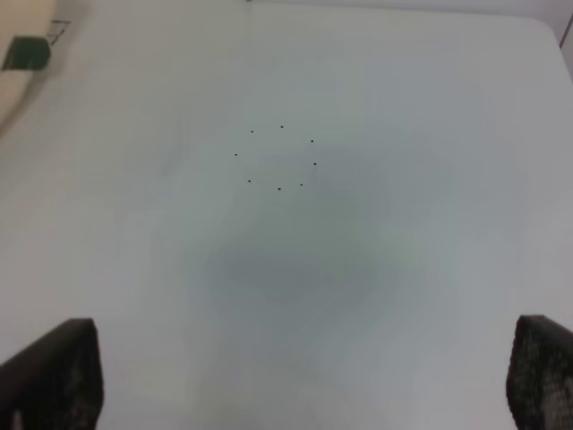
- sensor-to-pixel (492, 63) distance: 59.4 cm.
- sensor-to-pixel (462, 231) distance: 44.2 cm.
- sensor-to-pixel (176, 31) distance: 62.6 cm.
